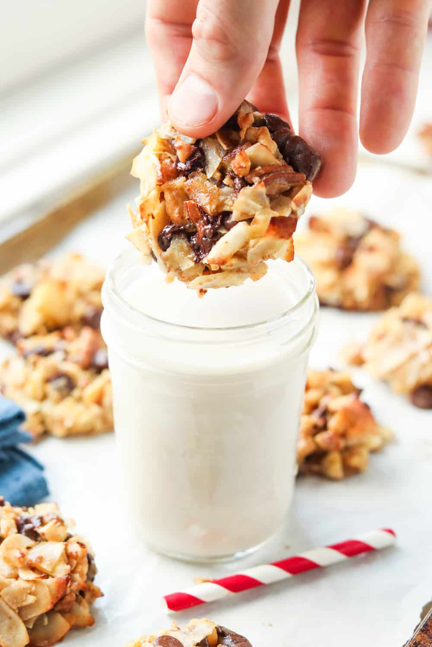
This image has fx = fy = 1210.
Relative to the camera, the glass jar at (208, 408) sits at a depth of 39.8 cm.
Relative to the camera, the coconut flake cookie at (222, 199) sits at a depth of 36.3 cm.
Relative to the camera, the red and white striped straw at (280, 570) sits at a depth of 42.9 cm.
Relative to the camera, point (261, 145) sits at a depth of 36.4 cm.
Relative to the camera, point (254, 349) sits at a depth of 39.1 cm.
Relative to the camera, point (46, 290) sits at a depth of 53.4 cm.
